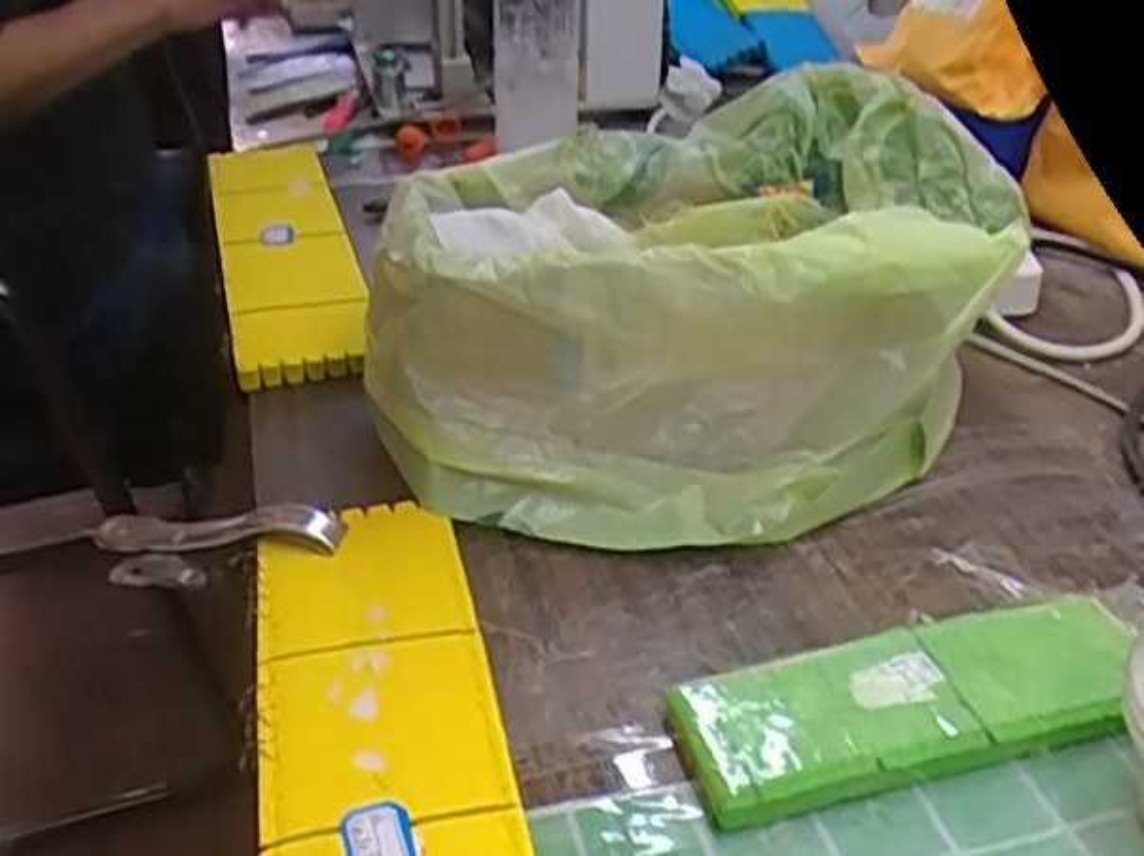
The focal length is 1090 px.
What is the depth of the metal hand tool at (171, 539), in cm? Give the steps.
Edge pixels: (95, 544), (344, 526)
Physical size parallel to the image plane ≈ 10.9 cm
Apparent size = √((344 - 95)² + (544 - 526)²) = 250 px
Distance = focal length × physical size / apparent size = 1090 × 10.9 / 250 = 47.5 cm
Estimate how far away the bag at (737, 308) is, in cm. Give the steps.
Edge pixels: (371, 412), (1029, 229)
Physical size parallel to the image plane ≈ 33.0 cm
Apparent size = √((1029 - 371)² + (412 - 229)²) = 683 px
Distance = focal length × physical size / apparent size = 1090 × 33.0 / 683 = 52.7 cm
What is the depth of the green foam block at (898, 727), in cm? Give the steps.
Edge pixels: (683, 762), (1130, 645)
Physical size parallel to the image plane ≈ 16.5 cm
Apparent size = √((1130 - 683)² + (762 - 645)²) = 462 px
Distance = focal length × physical size / apparent size = 1090 × 16.5 / 462 = 38.9 cm
